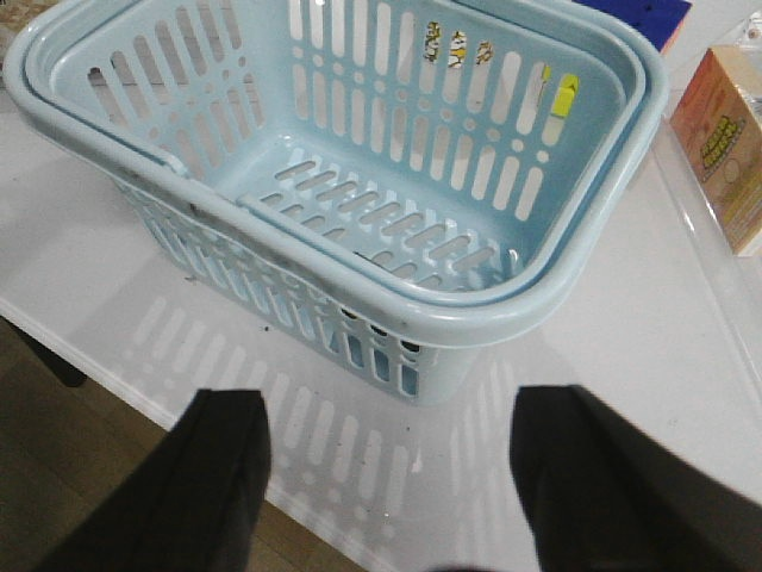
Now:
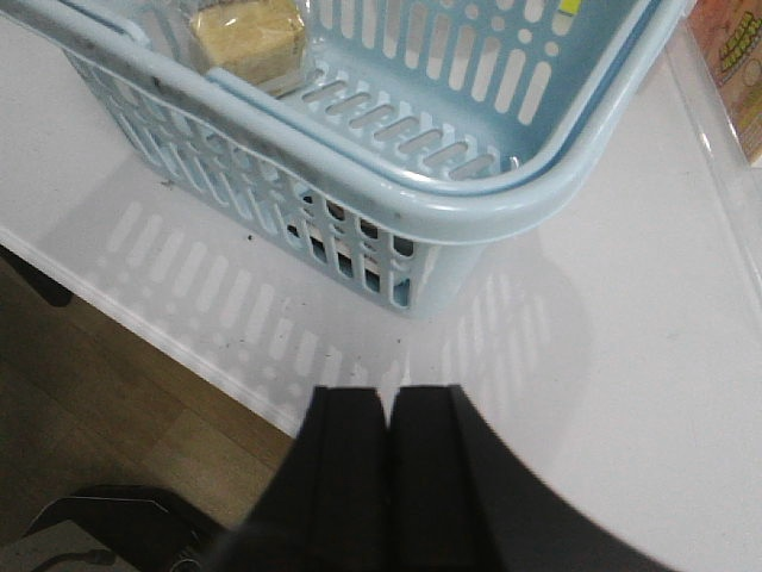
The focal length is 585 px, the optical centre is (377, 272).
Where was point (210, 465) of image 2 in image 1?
hidden
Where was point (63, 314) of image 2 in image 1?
[77, 394]
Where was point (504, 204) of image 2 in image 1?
[499, 314]
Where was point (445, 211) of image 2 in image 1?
[447, 321]
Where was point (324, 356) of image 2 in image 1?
[336, 445]
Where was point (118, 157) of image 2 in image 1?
[146, 255]
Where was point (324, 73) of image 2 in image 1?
[336, 174]
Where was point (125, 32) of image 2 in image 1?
[166, 164]
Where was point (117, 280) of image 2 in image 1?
[141, 372]
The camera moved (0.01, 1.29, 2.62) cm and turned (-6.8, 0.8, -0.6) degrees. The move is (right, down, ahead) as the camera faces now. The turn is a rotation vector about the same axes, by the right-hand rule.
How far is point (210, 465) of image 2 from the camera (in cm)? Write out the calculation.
Match in image 1: hidden, so can't triangulate
Depth ≈ 118.4 cm
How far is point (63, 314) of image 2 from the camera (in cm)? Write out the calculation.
Match in image 1: (77, 394)
Lens distortion: small
Without the rotation = (77, 394) rotated by (6.8, -0.8, 0.6) degrees = (71, 320)
Parallax in x = 71 - 63 = 8 px, too small to triangulate
Depth ≈ 130.7 cm
